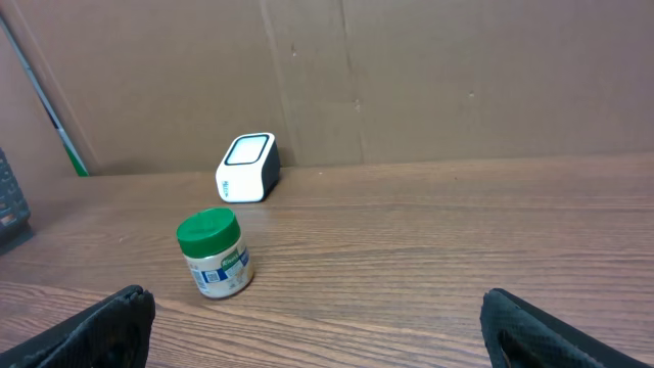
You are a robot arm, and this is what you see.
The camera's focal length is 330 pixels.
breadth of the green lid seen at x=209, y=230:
6.3 cm
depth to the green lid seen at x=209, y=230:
35.1 cm
